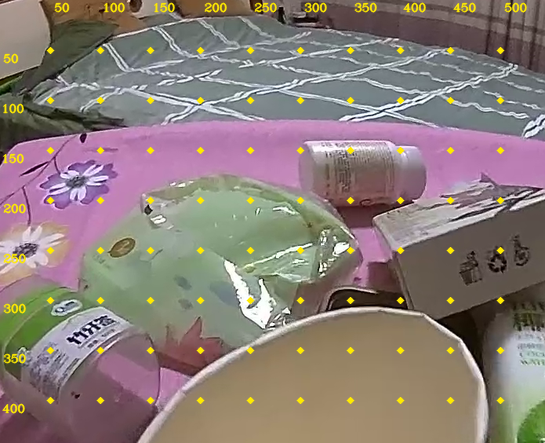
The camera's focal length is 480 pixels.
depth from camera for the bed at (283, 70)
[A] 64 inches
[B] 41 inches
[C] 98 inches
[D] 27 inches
[A]
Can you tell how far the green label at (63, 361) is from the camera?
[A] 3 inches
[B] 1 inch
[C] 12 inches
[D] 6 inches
[D]
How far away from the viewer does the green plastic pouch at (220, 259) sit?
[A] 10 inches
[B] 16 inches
[A]
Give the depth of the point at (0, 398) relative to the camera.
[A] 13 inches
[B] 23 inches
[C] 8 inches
[C]
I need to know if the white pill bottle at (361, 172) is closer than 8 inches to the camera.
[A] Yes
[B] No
[B]
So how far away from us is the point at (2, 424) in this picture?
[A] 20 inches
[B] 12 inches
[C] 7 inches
[C]
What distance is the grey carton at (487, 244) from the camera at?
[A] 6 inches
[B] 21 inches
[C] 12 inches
[A]
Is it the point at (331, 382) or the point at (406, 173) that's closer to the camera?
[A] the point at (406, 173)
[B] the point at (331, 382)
[B]
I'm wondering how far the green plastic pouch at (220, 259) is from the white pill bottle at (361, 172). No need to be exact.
5 inches
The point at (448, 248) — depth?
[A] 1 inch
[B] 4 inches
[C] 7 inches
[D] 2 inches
[C]
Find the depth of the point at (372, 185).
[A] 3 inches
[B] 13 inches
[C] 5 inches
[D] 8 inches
[B]
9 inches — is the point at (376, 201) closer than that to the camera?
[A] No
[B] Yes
[A]
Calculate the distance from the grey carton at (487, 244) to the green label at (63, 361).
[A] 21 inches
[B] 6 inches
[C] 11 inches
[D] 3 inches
[B]
